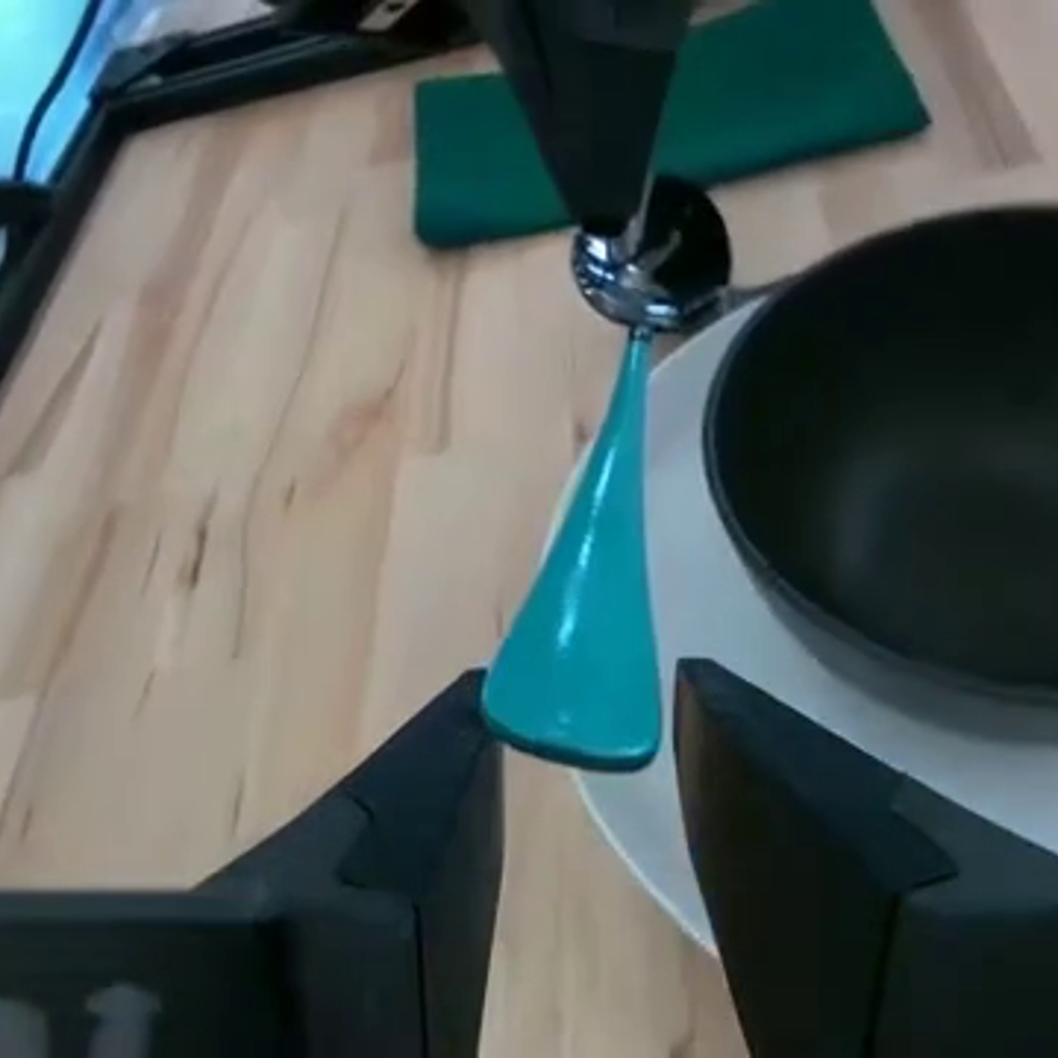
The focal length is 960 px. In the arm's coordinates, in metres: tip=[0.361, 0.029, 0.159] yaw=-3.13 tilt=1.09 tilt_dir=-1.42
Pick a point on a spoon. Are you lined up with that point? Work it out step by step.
Spoon: pixel (568, 692)
Where the gripper would land, going straight down: (585, 705)
Offset right in the image ≈ 0.000 m
Offset up in the image ≈ -0.004 m
Image right, in the arm's axes = (cos(yaw), sin(yaw)) = (cos(-3.13), sin(-3.13)) = (-1.000, -0.012)
Image up, in the arm's axes = (-sin(yaw), cos(yaw)) = (0.012, -1.000)
Move = offset right · image right + offset up · image up = 0.000 · (-1.000, -0.012) + (-0.004) · (0.012, -1.000) = (0.000, 0.004) m
Target = tip + move = (0.361, 0.029) + (0.000, 0.004) = (0.361, 0.033) m
Distance to move = √(0.000² + 0.004²) = 0.004 m
Lined up (within 0.02 m)? 0.004 < 0.02, so yes
